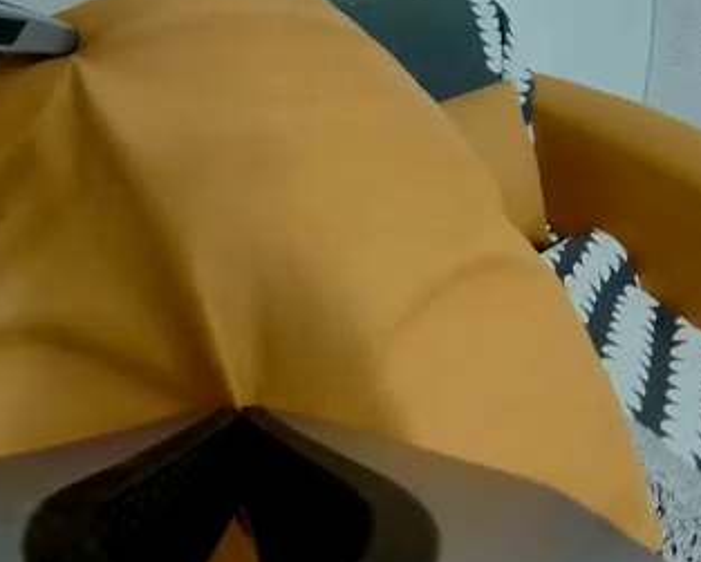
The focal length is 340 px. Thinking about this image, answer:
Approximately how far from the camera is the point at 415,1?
0.332 meters

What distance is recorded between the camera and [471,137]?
1.109ft

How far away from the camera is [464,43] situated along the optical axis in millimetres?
360

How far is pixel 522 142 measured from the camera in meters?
0.355

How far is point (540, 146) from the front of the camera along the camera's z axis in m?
0.413

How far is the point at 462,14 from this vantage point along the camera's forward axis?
1.146 ft

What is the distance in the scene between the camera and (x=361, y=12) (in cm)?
31.8
